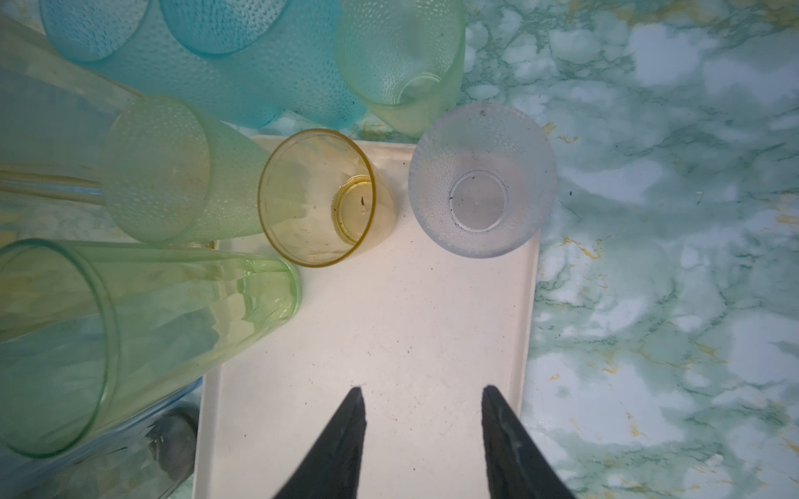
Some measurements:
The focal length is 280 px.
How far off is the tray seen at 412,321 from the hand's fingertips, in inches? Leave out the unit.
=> 5.2
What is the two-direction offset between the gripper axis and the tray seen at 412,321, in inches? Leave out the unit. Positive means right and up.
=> -0.2, -2.7
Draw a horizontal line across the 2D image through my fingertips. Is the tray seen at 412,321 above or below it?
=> above
